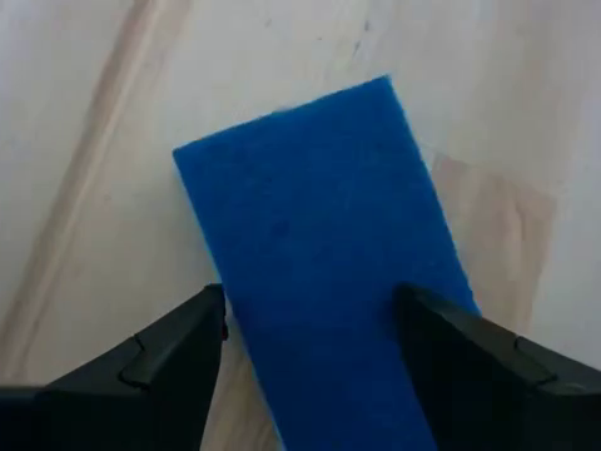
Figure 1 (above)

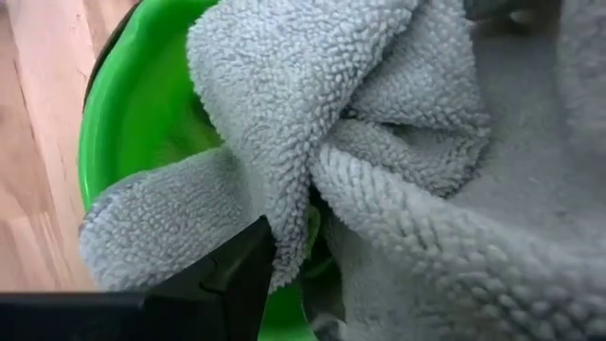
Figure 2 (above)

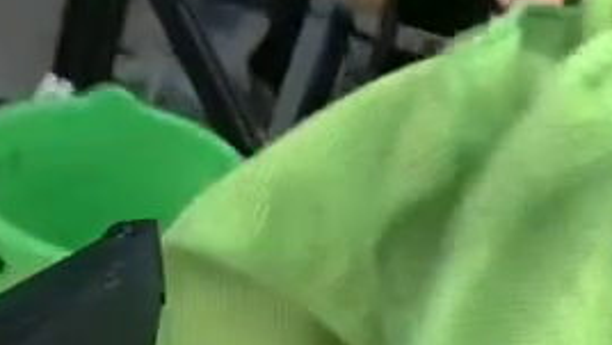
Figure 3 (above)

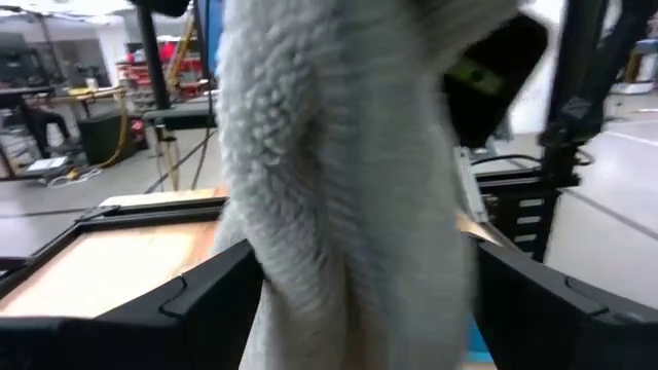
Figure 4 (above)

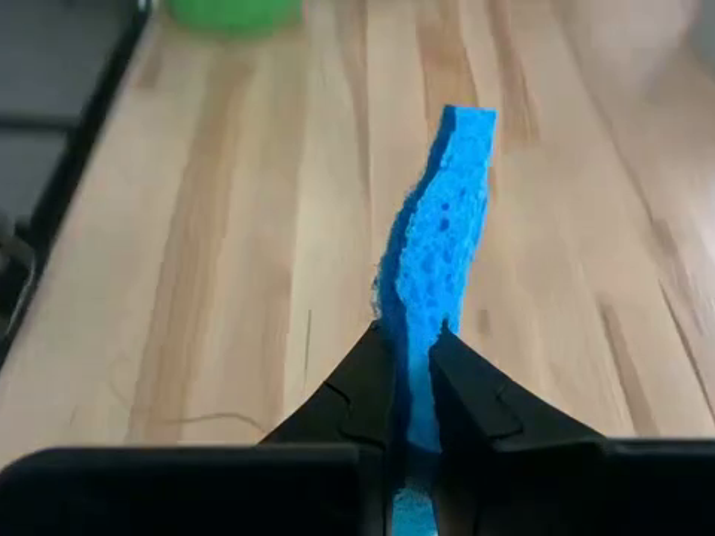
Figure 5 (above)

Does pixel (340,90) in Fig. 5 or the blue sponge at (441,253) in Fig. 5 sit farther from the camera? pixel (340,90) in Fig. 5
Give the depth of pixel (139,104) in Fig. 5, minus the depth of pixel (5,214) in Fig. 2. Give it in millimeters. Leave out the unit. 162
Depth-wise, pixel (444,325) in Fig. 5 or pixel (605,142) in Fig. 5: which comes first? pixel (444,325) in Fig. 5
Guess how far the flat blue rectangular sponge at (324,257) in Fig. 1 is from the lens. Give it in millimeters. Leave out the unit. 106
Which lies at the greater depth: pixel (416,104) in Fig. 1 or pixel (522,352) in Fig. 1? pixel (416,104) in Fig. 1
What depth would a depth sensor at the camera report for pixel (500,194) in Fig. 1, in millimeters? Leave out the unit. 132
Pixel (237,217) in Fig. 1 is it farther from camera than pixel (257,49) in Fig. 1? No
